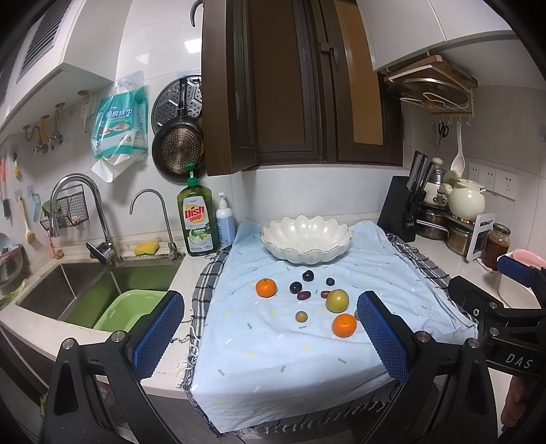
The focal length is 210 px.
**Question:** I need the actual distance from the spot at (110, 196) to the green basin at (126, 307), not the on-screen one. Tell me briefly.
**Answer:** Straight line: 44.3 centimetres.

**Question:** Point to a small brown fruit, then give the depth in cm.
**Answer:** (301, 316), 38.0 centimetres

